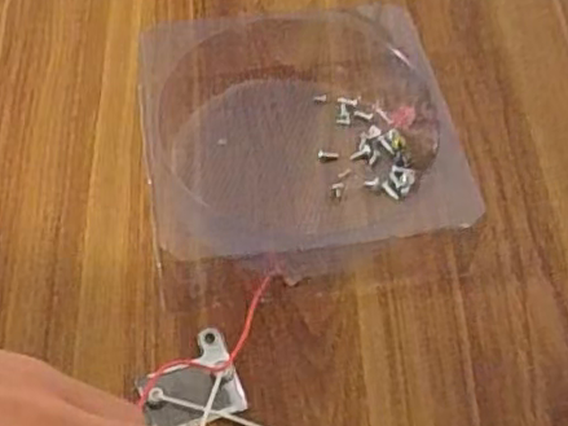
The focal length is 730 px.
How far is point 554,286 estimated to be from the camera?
404mm

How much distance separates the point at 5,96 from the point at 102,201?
10.2cm

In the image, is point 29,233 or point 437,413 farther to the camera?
point 29,233

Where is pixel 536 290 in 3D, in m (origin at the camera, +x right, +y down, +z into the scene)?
(0.136, 0.042, 0.402)

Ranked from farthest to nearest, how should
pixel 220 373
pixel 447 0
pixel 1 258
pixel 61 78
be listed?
pixel 447 0 > pixel 61 78 > pixel 1 258 > pixel 220 373

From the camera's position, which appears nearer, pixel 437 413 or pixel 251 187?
pixel 437 413

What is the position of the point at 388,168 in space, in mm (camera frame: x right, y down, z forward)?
(61, -26, 431)

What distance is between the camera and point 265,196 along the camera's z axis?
418 mm

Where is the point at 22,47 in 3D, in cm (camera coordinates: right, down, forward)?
(-17.0, -10.8, 47.1)

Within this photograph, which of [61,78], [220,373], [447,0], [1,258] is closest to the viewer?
[220,373]

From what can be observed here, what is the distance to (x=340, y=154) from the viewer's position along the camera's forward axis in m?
0.436

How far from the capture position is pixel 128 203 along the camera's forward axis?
16.22 inches

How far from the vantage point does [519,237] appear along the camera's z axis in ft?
1.376

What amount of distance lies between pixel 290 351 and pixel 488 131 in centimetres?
19.1

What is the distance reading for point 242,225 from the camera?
407 millimetres

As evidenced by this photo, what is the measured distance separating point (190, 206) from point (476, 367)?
0.174 m

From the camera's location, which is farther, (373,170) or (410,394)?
(373,170)

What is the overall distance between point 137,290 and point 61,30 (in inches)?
7.87

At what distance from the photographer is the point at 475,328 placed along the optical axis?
387 mm

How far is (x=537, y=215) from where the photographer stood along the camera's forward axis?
42.8cm

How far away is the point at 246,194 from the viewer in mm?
418

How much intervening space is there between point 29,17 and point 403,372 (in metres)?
0.332

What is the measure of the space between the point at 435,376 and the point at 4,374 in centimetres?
21.9
